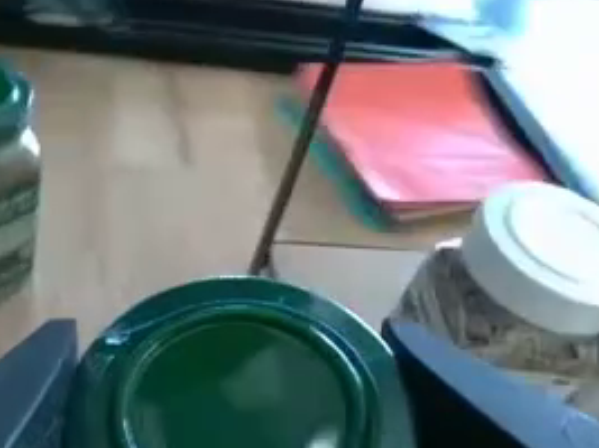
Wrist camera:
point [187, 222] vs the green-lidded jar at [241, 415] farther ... point [187, 222]
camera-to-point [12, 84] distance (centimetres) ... 25.6
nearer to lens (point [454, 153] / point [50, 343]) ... point [50, 343]
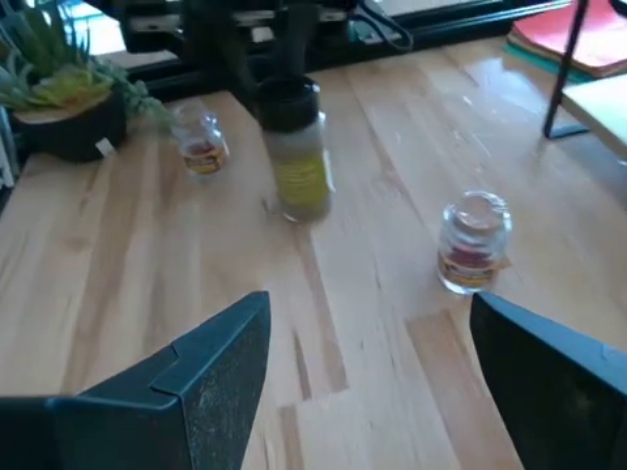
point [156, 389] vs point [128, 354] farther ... point [128, 354]
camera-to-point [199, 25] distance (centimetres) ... 29.5
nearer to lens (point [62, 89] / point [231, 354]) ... point [231, 354]
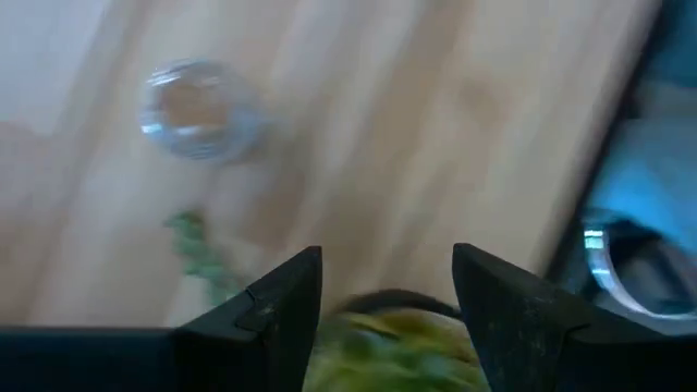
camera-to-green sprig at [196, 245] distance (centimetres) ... 19.1
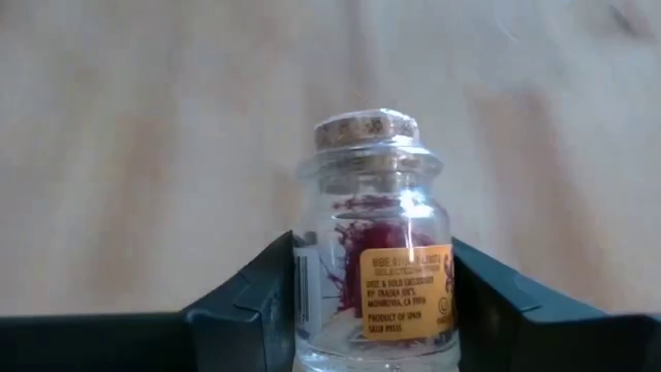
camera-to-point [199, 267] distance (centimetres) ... 13.6
